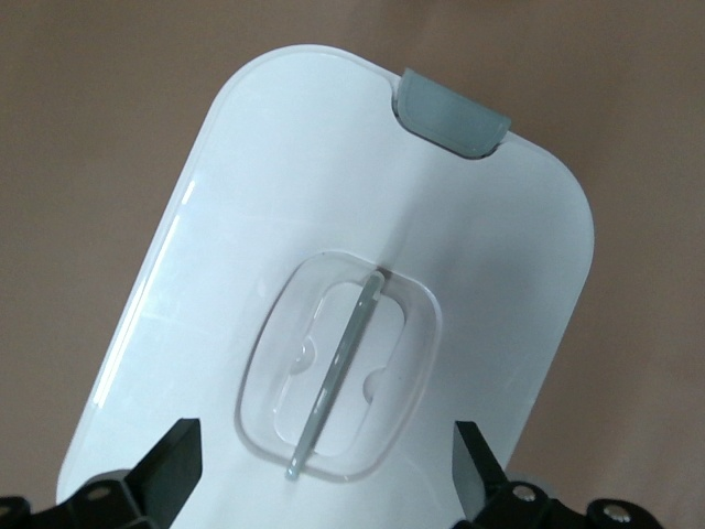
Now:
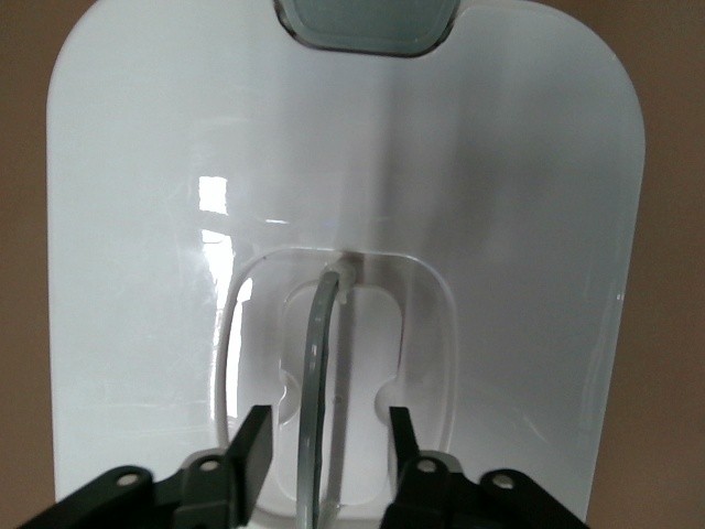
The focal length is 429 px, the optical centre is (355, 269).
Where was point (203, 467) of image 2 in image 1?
on the gripper
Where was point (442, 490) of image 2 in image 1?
on the gripper
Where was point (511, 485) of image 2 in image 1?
on the gripper
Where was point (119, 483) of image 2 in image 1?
on the gripper
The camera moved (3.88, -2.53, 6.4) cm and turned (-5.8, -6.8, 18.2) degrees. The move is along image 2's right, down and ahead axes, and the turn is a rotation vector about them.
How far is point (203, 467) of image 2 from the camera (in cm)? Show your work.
Match in image 1: it moves with the camera, so can't triangulate
Depth ≈ 11.5 cm
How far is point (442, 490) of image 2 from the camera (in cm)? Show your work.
Match in image 1: it moves with the camera, so can't triangulate
Depth ≈ 10.6 cm
